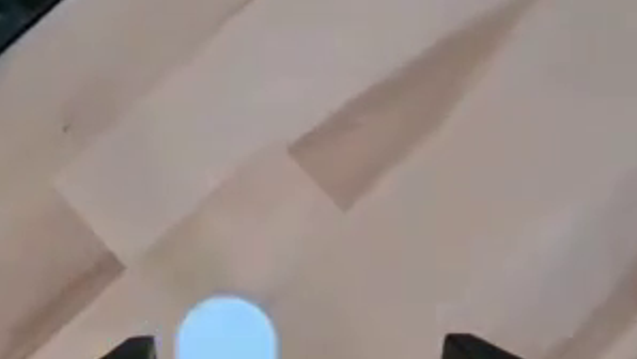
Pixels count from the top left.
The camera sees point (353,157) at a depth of 25 centimeters.
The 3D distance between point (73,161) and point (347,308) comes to 11 centimeters.
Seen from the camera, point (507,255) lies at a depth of 25 centimeters.
